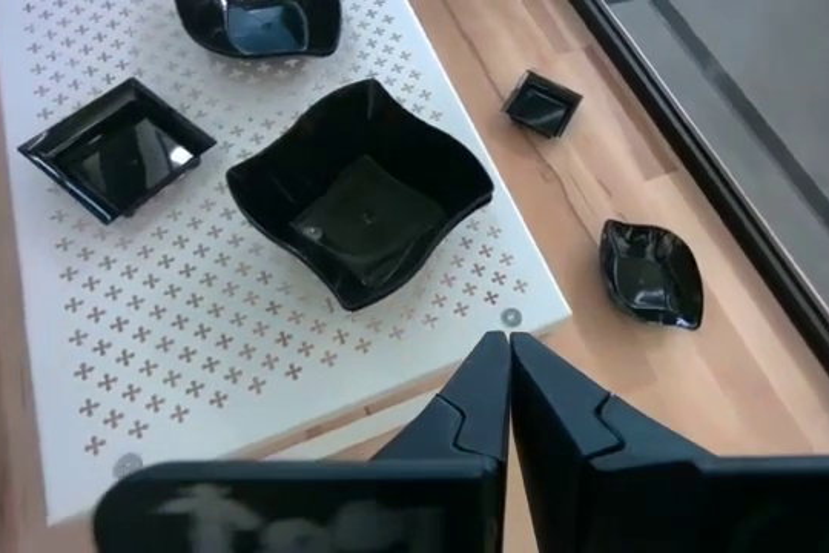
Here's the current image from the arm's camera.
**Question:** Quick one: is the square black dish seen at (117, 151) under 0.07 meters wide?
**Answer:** yes

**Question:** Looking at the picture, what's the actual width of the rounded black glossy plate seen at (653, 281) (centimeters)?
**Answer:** 8.3 centimeters or so.

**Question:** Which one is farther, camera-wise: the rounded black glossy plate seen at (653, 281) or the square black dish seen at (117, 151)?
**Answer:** The rounded black glossy plate sits farther back.

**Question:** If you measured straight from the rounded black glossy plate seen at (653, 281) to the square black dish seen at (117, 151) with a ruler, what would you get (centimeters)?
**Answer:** Roughly 36.6 centimeters in a straight line.

